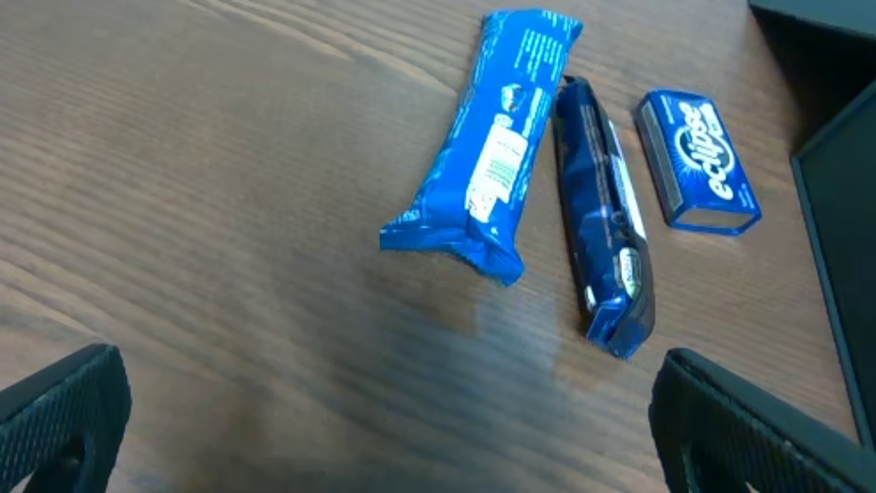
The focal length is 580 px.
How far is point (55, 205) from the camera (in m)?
0.233
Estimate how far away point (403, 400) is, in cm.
20.8
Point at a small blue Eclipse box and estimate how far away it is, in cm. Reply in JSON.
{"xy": [709, 202], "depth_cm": 26.5}
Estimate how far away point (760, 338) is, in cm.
24.9
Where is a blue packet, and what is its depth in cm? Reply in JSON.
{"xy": [461, 216], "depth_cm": 21.7}
